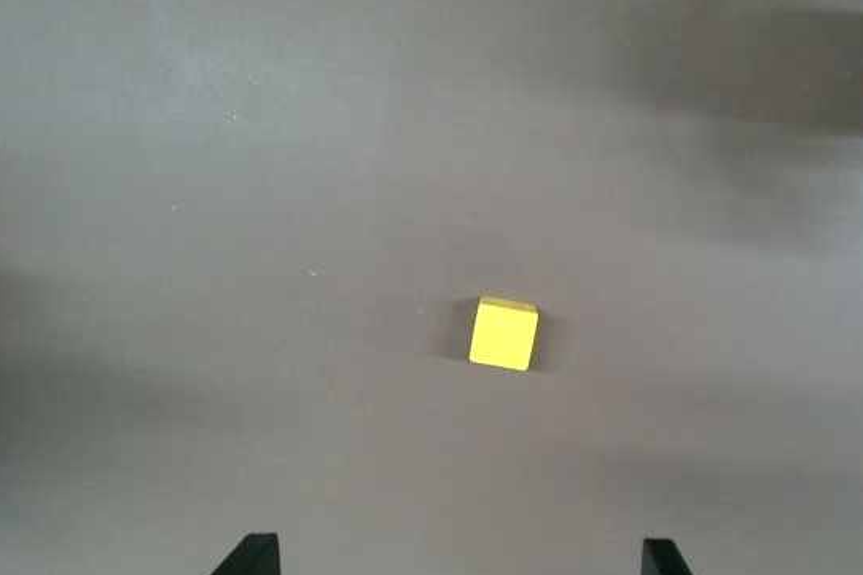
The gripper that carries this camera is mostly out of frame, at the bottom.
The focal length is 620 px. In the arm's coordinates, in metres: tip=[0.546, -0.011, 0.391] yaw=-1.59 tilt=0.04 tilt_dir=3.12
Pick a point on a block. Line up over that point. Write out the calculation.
Block: at (503, 335)
Where the gripper would land: (489, 335)
Offset right in the image ≈ 0.012 m
Offset up in the image ≈ 0.000 m
Image right, in the arm's axes = (cos(yaw), sin(yaw)) = (cos(-1.59), sin(-1.59)) = (-0.019, -1.000)
Image up, in the arm's axes = (-sin(yaw), cos(yaw)) = (1.000, -0.019)
Move = offset right × image right + offset up × image up = 0.012 × (-0.019, -1.000) + 0.000 × (1.000, -0.019) = (0.000, -0.012) m
Target = tip + move = (0.546, -0.011) + (0.000, -0.012) = (0.546, -0.023) m
Distance to move = √(0.000² + (-0.012)²) = 0.012 m
Lined up to begin with (within 0.02 m)? 0.012 < 0.02, so yes
